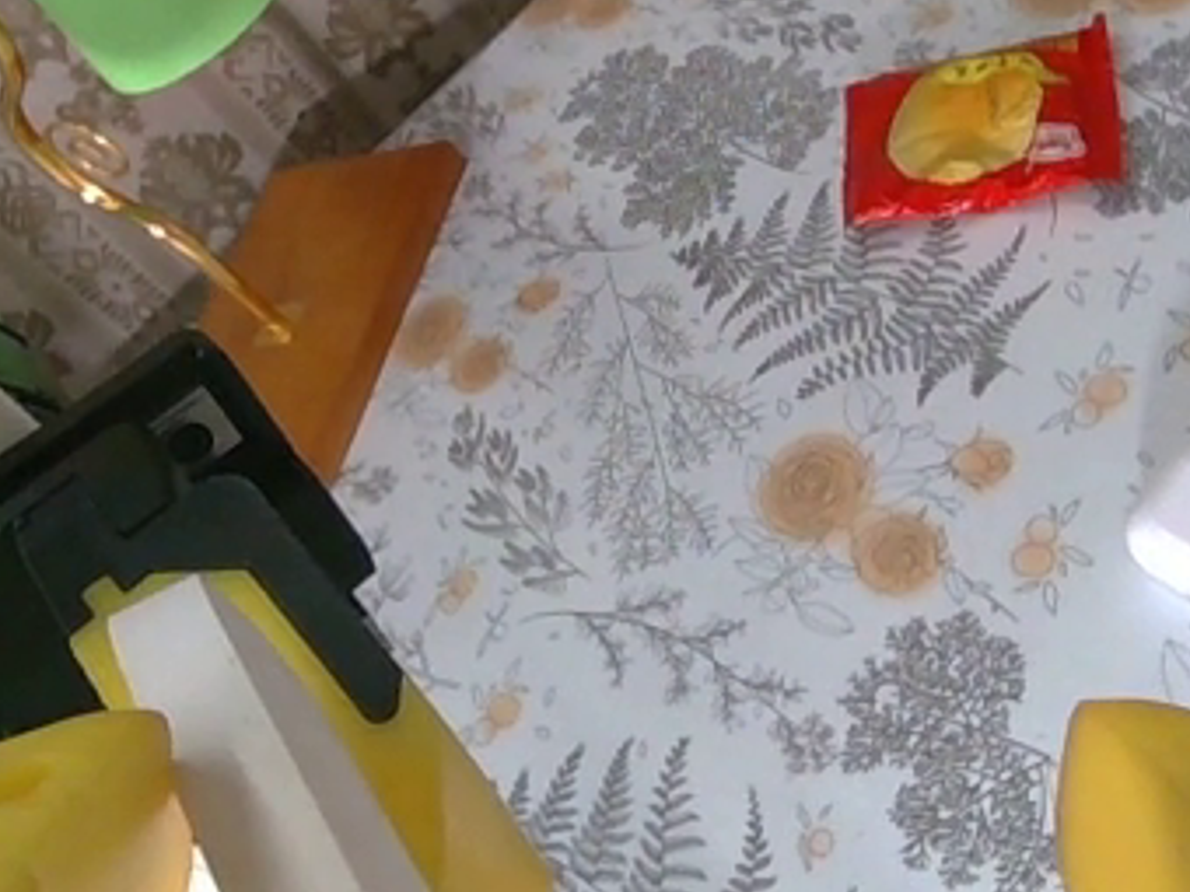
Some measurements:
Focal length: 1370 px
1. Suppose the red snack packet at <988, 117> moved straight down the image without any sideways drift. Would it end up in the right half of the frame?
yes
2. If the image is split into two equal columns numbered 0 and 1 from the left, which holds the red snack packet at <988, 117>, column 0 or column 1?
column 1
